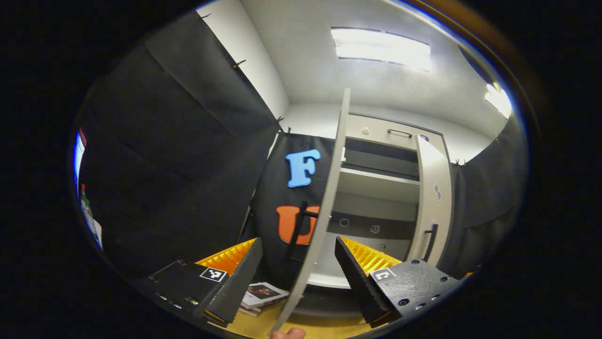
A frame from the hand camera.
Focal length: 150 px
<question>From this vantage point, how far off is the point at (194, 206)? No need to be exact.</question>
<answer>0.59 m.</answer>
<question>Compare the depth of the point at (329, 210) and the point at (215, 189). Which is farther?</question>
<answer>The point at (215, 189).</answer>
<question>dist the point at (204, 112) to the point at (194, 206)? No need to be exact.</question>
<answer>0.53 m.</answer>
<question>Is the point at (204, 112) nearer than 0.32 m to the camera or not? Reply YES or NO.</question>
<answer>NO.</answer>
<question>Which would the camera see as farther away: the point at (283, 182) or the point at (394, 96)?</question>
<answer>The point at (394, 96).</answer>
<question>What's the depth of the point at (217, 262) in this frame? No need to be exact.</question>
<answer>0.08 m.</answer>
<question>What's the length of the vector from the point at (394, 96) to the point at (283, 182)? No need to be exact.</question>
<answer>2.13 m.</answer>
